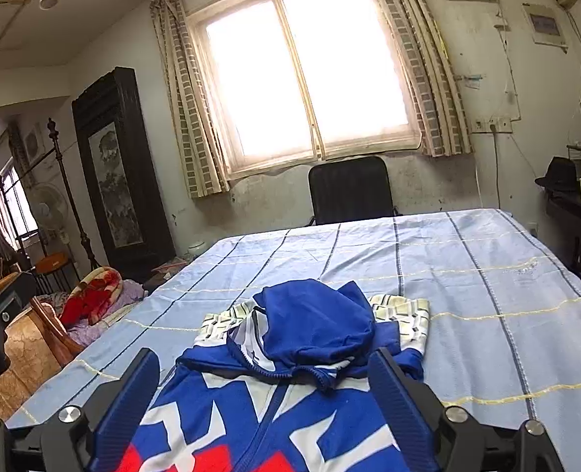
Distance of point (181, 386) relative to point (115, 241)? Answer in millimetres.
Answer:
1960 millimetres
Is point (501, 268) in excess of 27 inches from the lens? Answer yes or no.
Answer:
No
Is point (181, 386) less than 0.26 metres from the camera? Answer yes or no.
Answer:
No
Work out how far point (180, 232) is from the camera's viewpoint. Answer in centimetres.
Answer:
199.6 centimetres
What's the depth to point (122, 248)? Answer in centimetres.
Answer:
194.3 centimetres
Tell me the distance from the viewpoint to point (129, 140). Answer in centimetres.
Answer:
169.6 centimetres
